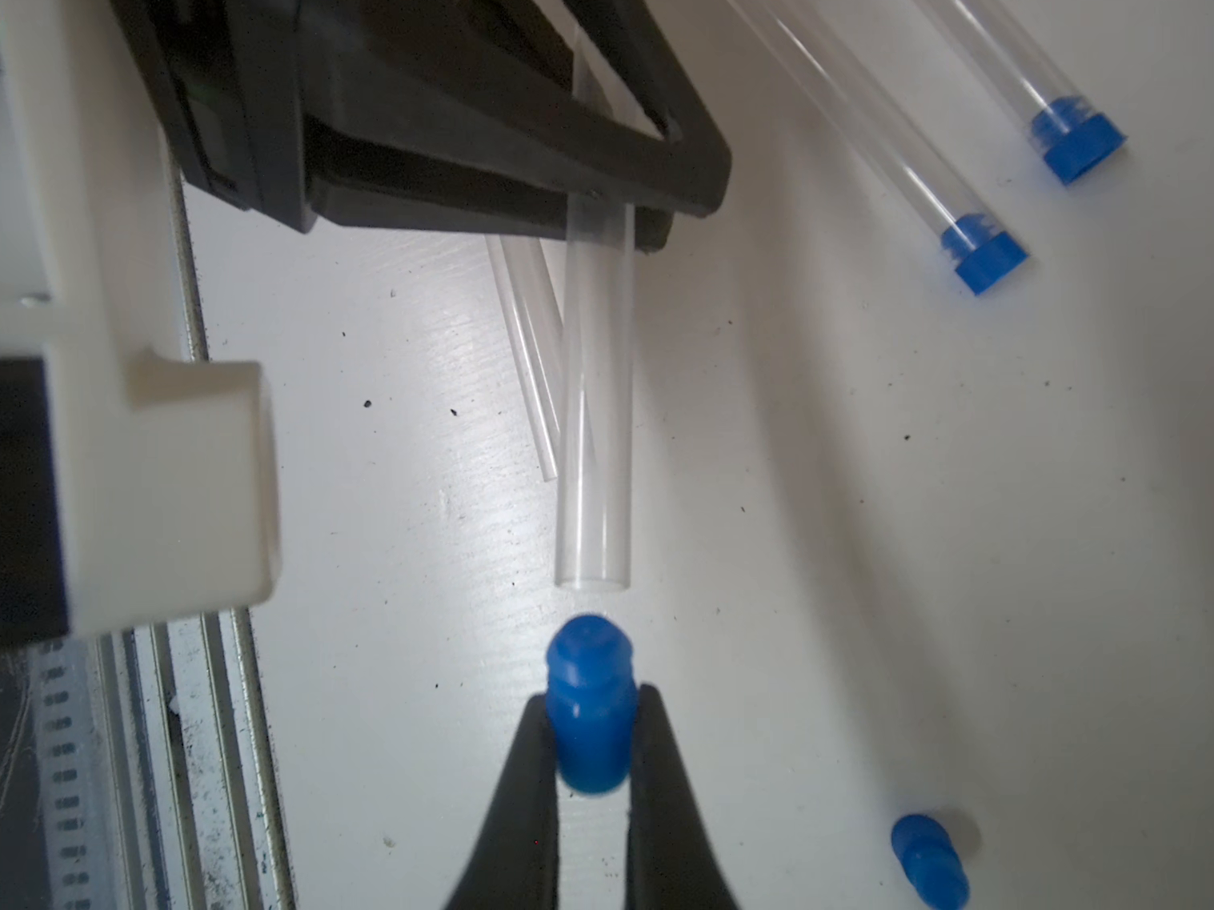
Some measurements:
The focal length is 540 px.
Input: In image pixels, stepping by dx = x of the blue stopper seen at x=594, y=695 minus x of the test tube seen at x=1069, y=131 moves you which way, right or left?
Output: left
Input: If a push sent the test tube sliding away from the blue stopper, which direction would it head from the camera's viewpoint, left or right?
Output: right
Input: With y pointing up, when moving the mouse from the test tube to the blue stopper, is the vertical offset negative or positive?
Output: negative
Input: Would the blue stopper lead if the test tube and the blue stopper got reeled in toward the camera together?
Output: yes
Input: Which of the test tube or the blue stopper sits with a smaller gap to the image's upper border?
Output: the test tube
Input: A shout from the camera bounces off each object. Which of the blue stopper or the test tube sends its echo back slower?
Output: the test tube
